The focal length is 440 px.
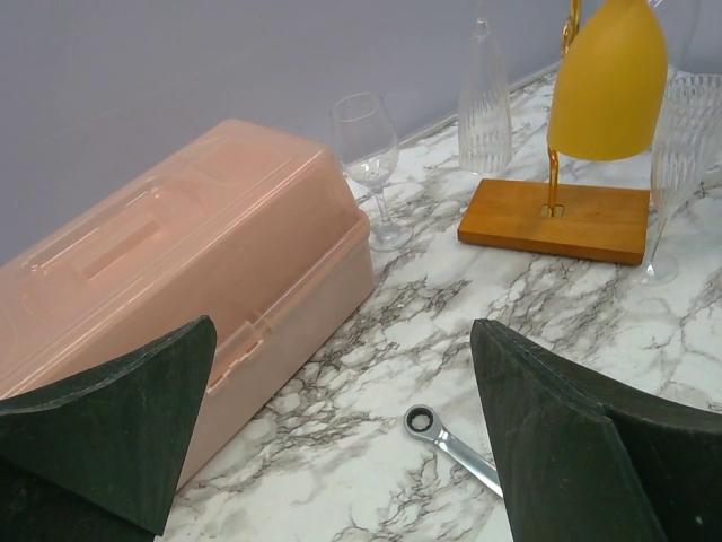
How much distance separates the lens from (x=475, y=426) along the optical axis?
1.381 ft

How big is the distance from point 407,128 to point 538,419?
2.542ft

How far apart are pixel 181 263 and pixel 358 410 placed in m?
0.23

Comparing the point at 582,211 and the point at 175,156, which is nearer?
the point at 175,156

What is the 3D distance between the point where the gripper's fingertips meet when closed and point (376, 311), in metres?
0.40

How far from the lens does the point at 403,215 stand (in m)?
0.66

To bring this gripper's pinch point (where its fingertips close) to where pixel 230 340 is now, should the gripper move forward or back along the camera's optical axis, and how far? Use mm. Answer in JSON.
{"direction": "forward", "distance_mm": 246}

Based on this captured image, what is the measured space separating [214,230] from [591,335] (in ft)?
1.26

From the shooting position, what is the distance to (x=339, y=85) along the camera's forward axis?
69.9cm

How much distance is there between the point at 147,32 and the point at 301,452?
1.746ft

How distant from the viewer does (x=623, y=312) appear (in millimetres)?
463

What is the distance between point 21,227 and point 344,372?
1.614 feet

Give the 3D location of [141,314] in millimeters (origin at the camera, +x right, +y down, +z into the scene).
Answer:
(-176, 30, 347)

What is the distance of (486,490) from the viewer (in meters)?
0.38

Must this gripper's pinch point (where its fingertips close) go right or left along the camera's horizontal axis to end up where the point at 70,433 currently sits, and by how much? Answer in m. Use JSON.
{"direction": "left", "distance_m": 0.044}

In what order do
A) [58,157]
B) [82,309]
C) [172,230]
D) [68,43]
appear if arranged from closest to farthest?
1. [82,309]
2. [172,230]
3. [68,43]
4. [58,157]

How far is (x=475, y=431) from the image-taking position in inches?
16.44

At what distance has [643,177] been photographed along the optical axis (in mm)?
589

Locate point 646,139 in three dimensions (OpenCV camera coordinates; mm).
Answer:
(225, -109, 348)

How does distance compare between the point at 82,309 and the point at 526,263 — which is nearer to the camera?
the point at 82,309

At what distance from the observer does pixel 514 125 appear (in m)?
0.75

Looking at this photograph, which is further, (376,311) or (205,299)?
(376,311)

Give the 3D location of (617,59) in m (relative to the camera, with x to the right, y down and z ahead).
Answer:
(0.179, -0.153, 0.308)

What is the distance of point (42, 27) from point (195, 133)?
0.658ft

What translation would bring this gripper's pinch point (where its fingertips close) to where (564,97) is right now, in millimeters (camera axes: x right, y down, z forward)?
(156, -152, 178)

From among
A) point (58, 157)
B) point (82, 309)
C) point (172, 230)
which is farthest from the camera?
point (58, 157)

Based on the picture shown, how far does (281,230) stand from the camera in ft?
1.36
